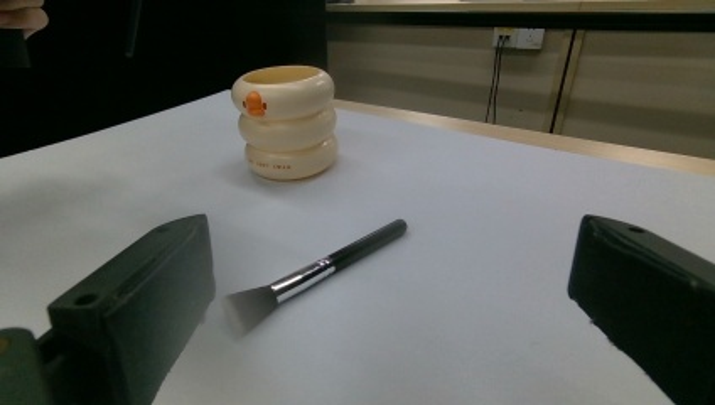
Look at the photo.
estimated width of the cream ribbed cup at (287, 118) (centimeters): 9.6
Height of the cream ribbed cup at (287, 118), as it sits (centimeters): 9.8
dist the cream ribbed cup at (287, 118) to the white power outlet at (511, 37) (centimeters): 126.2
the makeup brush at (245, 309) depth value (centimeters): 22.5
